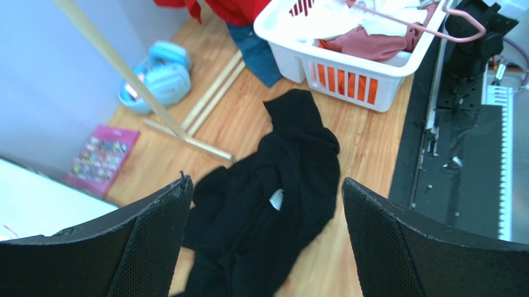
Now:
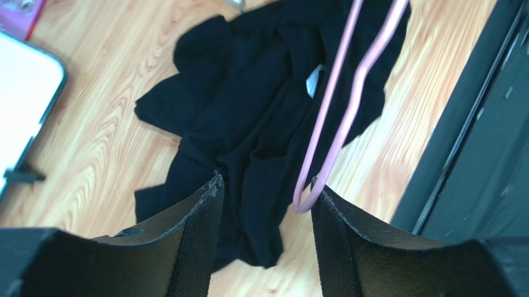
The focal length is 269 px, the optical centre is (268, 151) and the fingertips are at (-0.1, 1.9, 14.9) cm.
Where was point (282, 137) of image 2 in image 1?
[258, 239]
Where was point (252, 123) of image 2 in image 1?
[238, 232]
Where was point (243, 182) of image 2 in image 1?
[232, 275]
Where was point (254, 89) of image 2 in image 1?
[239, 210]
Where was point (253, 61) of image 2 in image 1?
[240, 192]
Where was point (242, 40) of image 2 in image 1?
[235, 180]
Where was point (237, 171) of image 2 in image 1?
[229, 267]
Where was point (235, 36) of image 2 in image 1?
[230, 178]
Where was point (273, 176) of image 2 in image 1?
[251, 268]
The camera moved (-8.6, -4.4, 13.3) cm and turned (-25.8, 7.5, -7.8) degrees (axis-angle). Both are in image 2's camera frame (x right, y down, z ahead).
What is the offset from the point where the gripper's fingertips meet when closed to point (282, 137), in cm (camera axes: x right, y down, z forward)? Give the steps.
Same point in image 1: (258, 239)
Lens distortion: small
Corrected for the turn = (258, 239) rotated by (25.8, -7.5, 7.8) degrees = (220, 111)
Shift in x = 220 - 282 = -62 px
Pixels from centre = 220 - 268 = -48 px
Depth = (focal length × move right - pixels from centre × move ahead) / shift = (269 × (-8.6) - (-48) × 13.3) / (-62) = (-2313.4 - (-638.4)) / (-62) = -1675 / (-62) = 27.0 cm
Right of the camera = (x - centre x) × depth / focal length = (282 - 268) × 27.0 / 269 = 1.4 cm
Down from the camera = (y - centre y) × depth / focal length = (137 - 151) × 27.0 / 269 = -1.4 cm
Offset = (right, down, depth) - fingertips = (1.4, -1.4, 27.0) - (-0.1, 1.9, 14.9) = (1.5, -3.3, 12.1) cm
Would closing now pinch that exact spot? no
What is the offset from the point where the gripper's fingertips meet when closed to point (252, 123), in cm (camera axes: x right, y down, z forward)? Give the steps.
Same point in image 1: (238, 232)
Lens distortion: small
Corrected for the turn = (238, 232) rotated by (25.8, -7.5, 7.8) degrees = (200, 102)
Shift in x = 200 - 252 = -52 px
Pixels from centre = 200 - 268 = -68 px
Depth = (focal length × move right - pixels from centre × move ahead) / shift = (269 × (-8.6) - (-68) × 13.3) / (-52) = (-2313.4 - (-904.4)) / (-52) = -1409 / (-52) = 27.1 cm
Right of the camera = (x - centre x) × depth / focal length = (252 - 268) × 27.1 / 269 = -1.6 cm
Down from the camera = (y - centre y) × depth / focal length = (123 - 151) × 27.1 / 269 = -2.8 cm
Offset = (right, down, depth) - fingertips = (-1.6, -2.8, 27.1) - (-0.1, 1.9, 14.9) = (-1.5, -4.7, 12.2) cm
Would closing now pinch that exact spot? no
